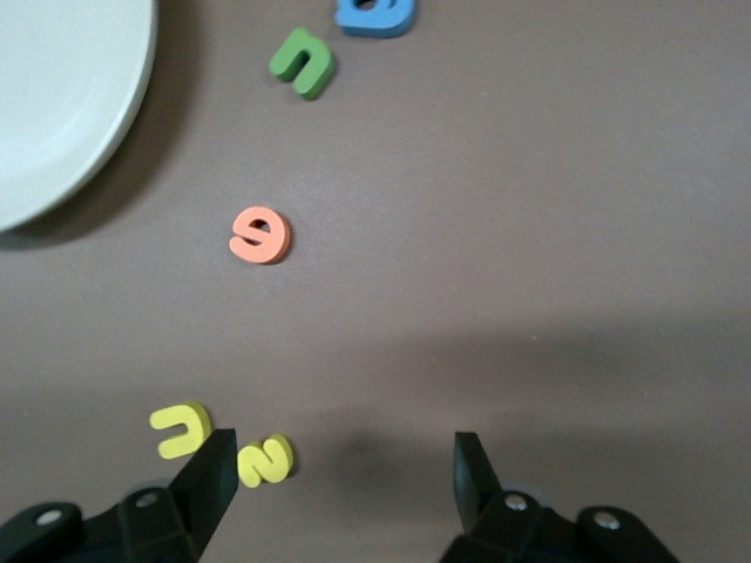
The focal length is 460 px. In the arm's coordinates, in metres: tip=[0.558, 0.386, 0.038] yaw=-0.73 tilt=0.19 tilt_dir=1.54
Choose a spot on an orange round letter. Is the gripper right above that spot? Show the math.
Orange round letter: pixel (261, 235)
Going straight down, the gripper lands at: (366, 415)
Error right in the picture ≈ -0.046 m
Error up in the picture ≈ 0.083 m
Picture right, in the arm's axes = (cos(yaw), sin(yaw)) = (cos(-0.73), sin(-0.73)) = (0.745, -0.667)
Picture up, in the arm's axes = (-sin(yaw), cos(yaw)) = (0.667, 0.745)
Move = error right · picture right + error up · picture up = -0.046 · (0.745, -0.667) + 0.083 · (0.667, 0.745) = (0.021, 0.093) m
Target = tip + move = (0.558, 0.386) + (0.021, 0.093) = (0.579, 0.479) m
Length of the move = √(0.021² + 0.093²) = 0.095 m
Lined up (within 0.02 m)? 0.095 ≥ 0.02, so no
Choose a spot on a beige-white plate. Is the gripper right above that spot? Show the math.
Beige-white plate: pixel (59, 94)
Going straight down, the gripper lands at: (366, 415)
Error right in the picture ≈ -0.149 m
Error up in the picture ≈ 0.156 m
Picture right, in the arm's axes = (cos(yaw), sin(yaw)) = (cos(-0.73), sin(-0.73)) = (0.745, -0.667)
Picture up, in the arm's axes = (-sin(yaw), cos(yaw)) = (0.667, 0.745)
Move = error right · picture right + error up · picture up = -0.149 · (0.745, -0.667) + 0.156 · (0.667, 0.745) = (-0.007, 0.216) m
Target = tip + move = (0.558, 0.386) + (-0.007, 0.216) = (0.551, 0.602) m
Length of the move = √((-0.007)² + 0.216²) = 0.216 m
Lined up (within 0.02 m)? 0.216 ≥ 0.02, so no
